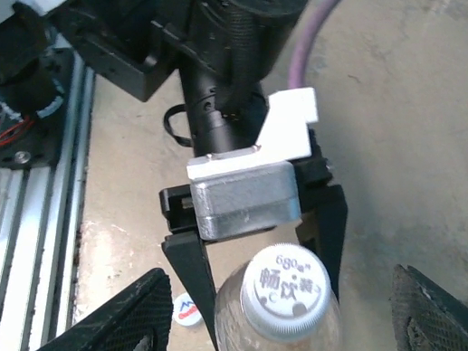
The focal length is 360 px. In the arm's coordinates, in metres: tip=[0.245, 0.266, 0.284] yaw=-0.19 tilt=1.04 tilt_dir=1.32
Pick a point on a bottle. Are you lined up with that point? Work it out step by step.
Bottle: at (279, 336)
Where the gripper would land if lowered vertically: (275, 300)
Gap right in the image ~ 0.001 m
Gap up in the image ~ -0.010 m
Image right, in the arm's axes = (cos(yaw), sin(yaw)) = (cos(-0.19), sin(-0.19)) = (0.982, -0.189)
Image up, in the arm's axes = (-sin(yaw), cos(yaw)) = (0.189, 0.982)
Move = gap right * image right + gap up * image up = 0.001 * (0.982, -0.189) + (-0.010) * (0.189, 0.982) = (-0.001, -0.010) m
New position = tip + move = (0.245, 0.266) + (-0.001, -0.010) = (0.244, 0.256) m
Distance to move = sqrt((-0.001)**2 + (-0.010)**2) = 0.010 m
Lined up (within 0.02 m)? 0.010 < 0.02, so yes
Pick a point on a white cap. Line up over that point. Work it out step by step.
White cap: at (285, 295)
Where the gripper would land if lowered vertically: (275, 300)
Gap right in the image ~ 0.003 m
Gap up in the image ~ 0.002 m
Image right, in the arm's axes = (cos(yaw), sin(yaw)) = (cos(-0.19), sin(-0.19)) = (0.982, -0.189)
Image up, in the arm's axes = (-sin(yaw), cos(yaw)) = (0.189, 0.982)
Move = gap right * image right + gap up * image up = 0.003 * (0.982, -0.189) + 0.002 * (0.189, 0.982) = (0.003, 0.001) m
New position = tip + move = (0.245, 0.266) + (0.003, 0.001) = (0.248, 0.267) m
Distance to move = sqrt(0.003**2 + 0.001**2) = 0.003 m
Lined up already (within 0.02 m)? 0.003 < 0.02, so yes
